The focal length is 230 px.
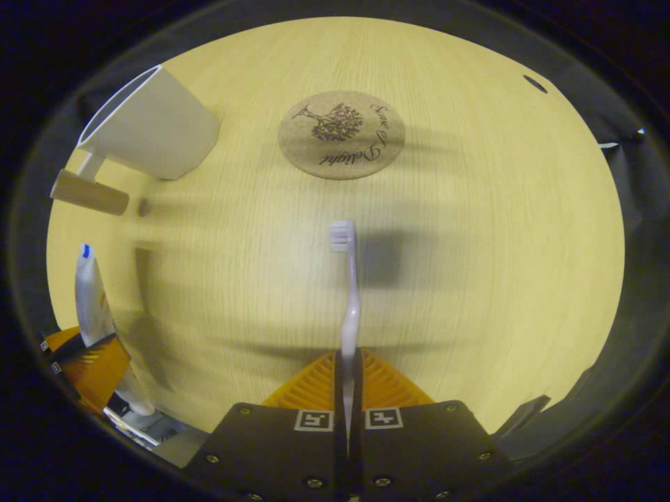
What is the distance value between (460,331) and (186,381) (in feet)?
0.805

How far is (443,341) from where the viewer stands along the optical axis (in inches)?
5.45

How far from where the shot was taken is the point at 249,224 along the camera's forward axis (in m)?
0.154

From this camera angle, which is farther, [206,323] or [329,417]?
[206,323]

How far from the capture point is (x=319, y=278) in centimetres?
14.8

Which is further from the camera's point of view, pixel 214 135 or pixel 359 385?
pixel 214 135

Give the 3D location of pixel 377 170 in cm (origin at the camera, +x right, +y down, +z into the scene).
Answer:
(3.0, -6.5, 15.2)

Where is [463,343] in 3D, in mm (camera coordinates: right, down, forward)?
(95, 75, 137)

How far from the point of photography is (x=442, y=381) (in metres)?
0.136

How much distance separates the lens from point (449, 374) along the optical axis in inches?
5.35

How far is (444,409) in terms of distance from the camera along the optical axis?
0.059 m

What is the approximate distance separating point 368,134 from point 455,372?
218 mm

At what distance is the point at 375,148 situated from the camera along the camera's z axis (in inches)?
6.03

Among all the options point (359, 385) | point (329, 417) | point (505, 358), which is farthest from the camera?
point (505, 358)

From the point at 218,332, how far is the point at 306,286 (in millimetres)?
82

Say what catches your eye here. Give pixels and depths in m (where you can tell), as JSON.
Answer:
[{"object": "toothpaste", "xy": [93, 303]}, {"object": "toothbrush", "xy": [350, 331], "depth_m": 0.139}, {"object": "round cork coaster", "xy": [341, 135], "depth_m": 0.156}, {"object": "cup", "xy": [146, 127]}]

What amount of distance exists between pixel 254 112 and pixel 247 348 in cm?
22.6

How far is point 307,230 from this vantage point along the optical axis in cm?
15.1
